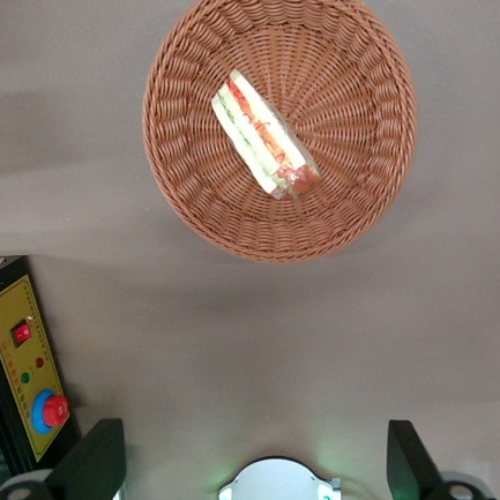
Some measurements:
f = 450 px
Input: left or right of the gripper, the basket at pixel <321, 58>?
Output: right
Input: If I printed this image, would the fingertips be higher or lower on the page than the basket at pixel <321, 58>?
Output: lower
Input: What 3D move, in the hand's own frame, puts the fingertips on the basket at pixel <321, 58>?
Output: 1.8 in right; 9.5 in up; 14.5 in forward
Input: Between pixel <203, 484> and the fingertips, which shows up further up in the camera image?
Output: the fingertips
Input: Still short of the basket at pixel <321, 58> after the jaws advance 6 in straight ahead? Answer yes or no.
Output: yes
